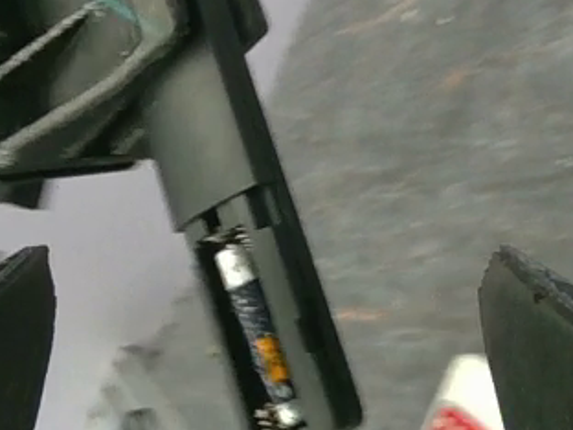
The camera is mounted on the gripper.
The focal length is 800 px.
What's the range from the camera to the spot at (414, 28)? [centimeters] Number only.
59.6
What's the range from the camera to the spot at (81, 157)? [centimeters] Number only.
23.3
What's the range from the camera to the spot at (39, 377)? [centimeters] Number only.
14.0
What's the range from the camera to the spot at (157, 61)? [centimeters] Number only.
18.4
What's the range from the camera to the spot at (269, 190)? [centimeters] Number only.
17.6
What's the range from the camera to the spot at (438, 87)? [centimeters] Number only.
54.9
